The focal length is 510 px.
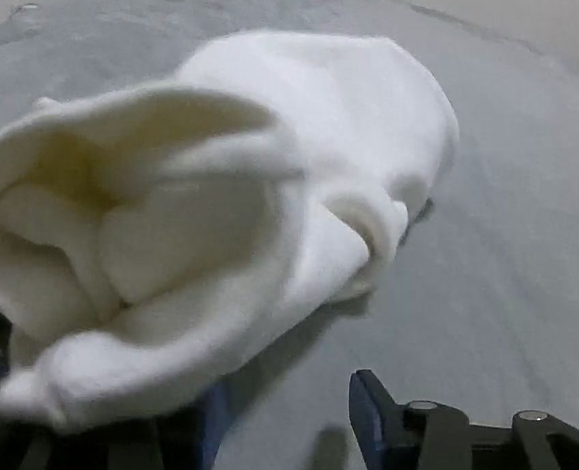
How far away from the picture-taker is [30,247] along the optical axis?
0.351ft

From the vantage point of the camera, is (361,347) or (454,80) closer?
(361,347)

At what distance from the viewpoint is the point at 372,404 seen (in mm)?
106

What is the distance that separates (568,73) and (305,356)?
109.5 centimetres

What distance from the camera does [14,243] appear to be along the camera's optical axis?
106 millimetres

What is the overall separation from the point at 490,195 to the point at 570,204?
8.9cm

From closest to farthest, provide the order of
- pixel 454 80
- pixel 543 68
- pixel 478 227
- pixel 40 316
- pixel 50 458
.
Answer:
pixel 50 458 → pixel 40 316 → pixel 478 227 → pixel 454 80 → pixel 543 68

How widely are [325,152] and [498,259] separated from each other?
5.48 inches

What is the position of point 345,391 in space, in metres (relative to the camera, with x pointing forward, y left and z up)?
(0.183, -0.021, -0.059)

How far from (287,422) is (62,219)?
106mm

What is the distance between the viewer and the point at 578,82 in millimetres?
936

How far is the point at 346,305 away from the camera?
0.22m

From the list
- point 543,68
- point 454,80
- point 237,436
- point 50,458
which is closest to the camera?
point 50,458

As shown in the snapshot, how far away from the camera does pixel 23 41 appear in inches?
17.68

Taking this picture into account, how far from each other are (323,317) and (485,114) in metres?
0.41

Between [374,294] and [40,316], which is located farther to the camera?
[374,294]

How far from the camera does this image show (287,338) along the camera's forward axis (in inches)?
7.89

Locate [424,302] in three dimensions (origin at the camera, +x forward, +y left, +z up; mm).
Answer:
(234, -64, -32)

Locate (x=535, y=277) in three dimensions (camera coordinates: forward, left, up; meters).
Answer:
(0.271, -0.144, -0.023)

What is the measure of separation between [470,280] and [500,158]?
0.21 m

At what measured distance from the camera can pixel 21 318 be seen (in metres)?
0.11

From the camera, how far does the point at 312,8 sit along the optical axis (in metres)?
0.87

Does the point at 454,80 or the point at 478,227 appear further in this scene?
the point at 454,80
